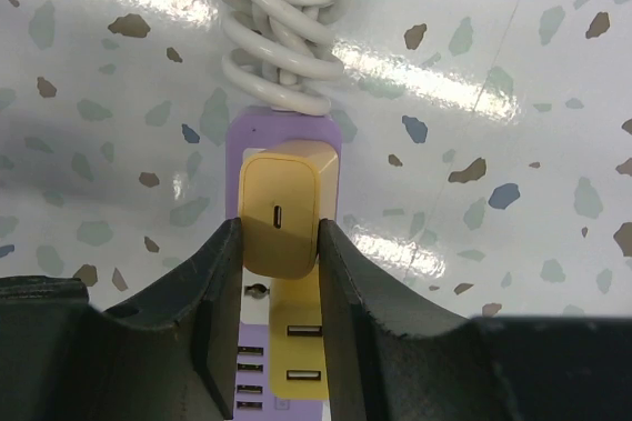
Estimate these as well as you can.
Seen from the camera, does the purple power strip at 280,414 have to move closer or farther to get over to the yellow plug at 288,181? closer
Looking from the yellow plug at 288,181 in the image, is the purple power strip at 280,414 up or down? down
